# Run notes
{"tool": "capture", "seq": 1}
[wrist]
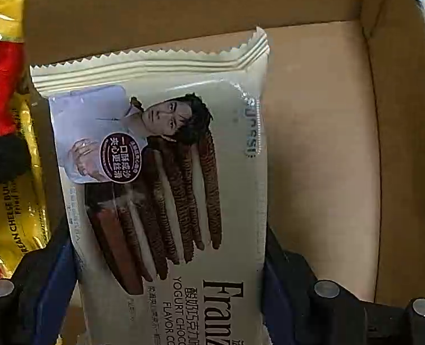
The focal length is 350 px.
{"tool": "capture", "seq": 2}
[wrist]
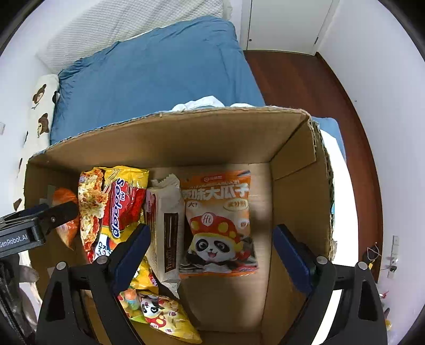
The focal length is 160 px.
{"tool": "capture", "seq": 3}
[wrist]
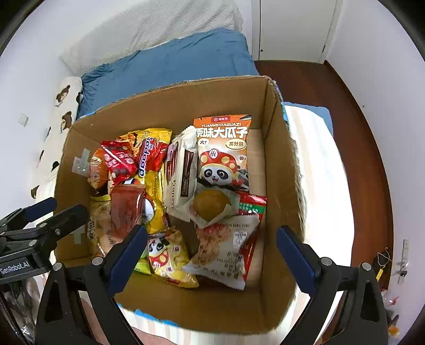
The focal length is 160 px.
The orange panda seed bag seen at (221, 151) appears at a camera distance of 20.4 centimetres.
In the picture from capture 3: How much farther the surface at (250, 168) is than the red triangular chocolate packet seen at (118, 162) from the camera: 3.3 centimetres.
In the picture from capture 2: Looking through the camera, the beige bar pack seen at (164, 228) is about 13.4 centimetres away.
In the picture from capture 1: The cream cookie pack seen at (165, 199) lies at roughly 9.2 centimetres from the camera.
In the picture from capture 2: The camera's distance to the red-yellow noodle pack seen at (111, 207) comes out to 15.8 centimetres.
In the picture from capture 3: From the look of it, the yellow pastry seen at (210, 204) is 18.8 centimetres from the camera.
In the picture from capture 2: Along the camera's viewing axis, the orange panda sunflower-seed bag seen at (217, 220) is 15.0 centimetres out.
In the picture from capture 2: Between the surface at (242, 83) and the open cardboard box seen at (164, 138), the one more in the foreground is the open cardboard box seen at (164, 138).
